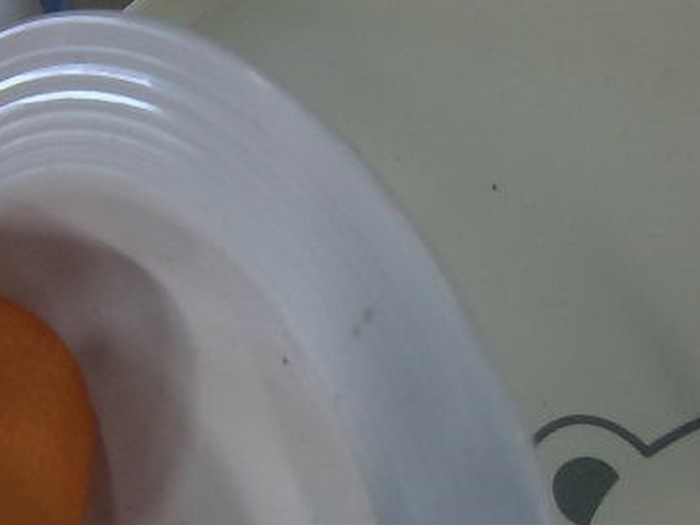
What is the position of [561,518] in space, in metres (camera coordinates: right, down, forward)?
(0.051, 0.062, 0.215)

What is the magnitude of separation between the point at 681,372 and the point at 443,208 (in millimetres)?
69

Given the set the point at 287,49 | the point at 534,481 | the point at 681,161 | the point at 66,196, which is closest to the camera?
the point at 534,481

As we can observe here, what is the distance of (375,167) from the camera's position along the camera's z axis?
0.238 meters

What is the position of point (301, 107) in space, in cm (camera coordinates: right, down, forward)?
(-0.8, -2.4, 14.1)

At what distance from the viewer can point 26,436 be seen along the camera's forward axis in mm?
196

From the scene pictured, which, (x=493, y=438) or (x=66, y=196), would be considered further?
(x=66, y=196)

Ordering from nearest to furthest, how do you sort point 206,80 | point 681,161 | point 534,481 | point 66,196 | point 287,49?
point 534,481, point 206,80, point 66,196, point 681,161, point 287,49

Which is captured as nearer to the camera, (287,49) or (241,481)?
(241,481)

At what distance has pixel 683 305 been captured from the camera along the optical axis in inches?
7.90

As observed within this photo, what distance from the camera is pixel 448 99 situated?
228 mm

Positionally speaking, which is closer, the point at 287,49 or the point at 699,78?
the point at 699,78

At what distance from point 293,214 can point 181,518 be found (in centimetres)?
9.6

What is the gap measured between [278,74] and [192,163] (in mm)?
106

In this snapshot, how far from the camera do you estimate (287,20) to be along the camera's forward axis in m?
0.251

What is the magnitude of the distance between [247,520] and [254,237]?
0.249 ft

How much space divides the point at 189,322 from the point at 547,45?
0.106m

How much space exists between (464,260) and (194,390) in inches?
2.97

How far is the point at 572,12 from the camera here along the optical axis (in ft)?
0.696

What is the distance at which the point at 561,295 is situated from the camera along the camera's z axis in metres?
0.214

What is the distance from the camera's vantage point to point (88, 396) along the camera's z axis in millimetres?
212

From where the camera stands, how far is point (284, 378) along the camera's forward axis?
0.176 meters

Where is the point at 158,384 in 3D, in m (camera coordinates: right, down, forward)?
(-0.043, 0.027, 0.200)
